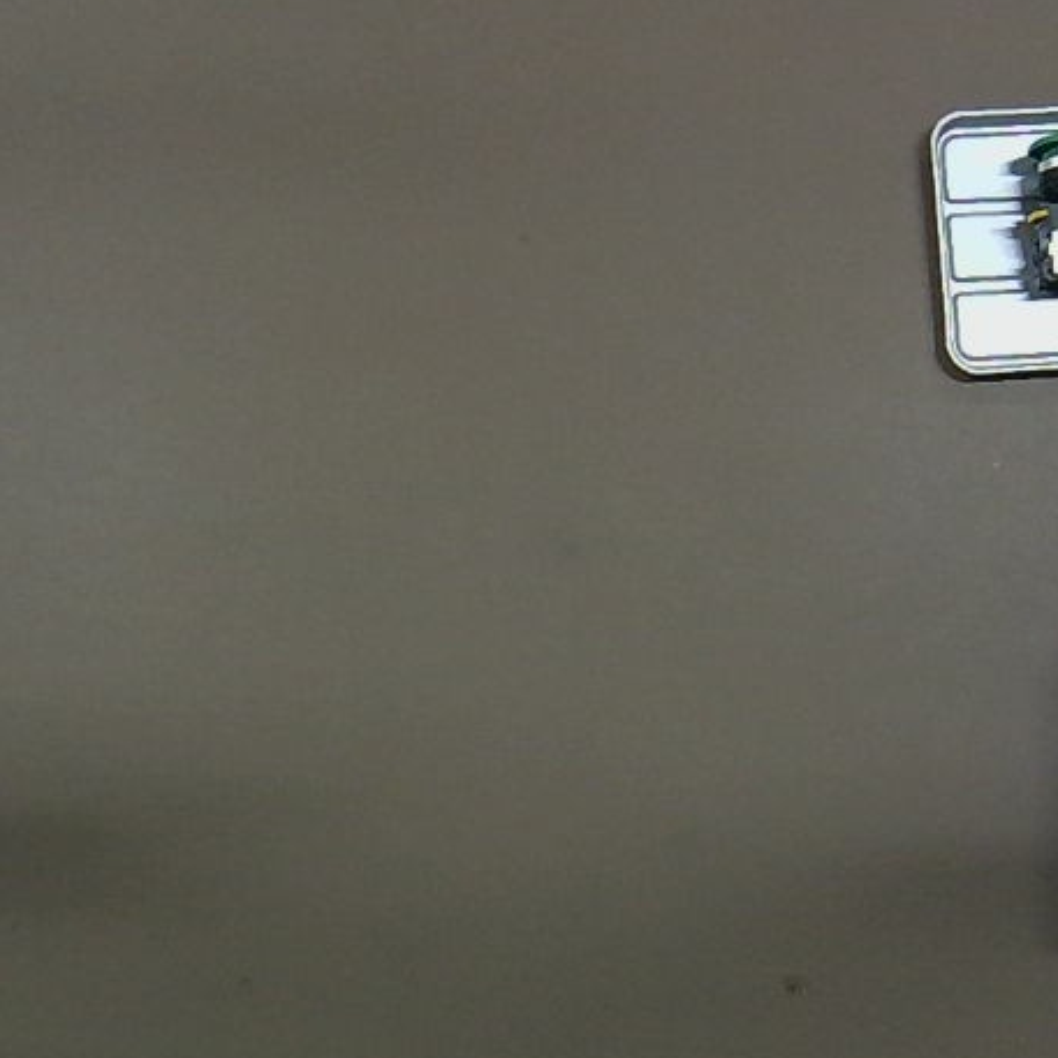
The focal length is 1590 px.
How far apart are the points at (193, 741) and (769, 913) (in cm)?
32.0
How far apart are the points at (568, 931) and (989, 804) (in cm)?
23.5
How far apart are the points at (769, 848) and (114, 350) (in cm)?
44.7
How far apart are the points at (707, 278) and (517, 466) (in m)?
0.149
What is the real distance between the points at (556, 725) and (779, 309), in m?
0.261
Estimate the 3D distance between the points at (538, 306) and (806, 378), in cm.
15.2
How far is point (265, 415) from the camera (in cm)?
86.8
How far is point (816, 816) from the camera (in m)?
0.847
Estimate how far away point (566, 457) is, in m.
0.859
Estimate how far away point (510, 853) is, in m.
0.842
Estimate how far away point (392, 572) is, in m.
0.854
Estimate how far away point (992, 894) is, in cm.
84.3
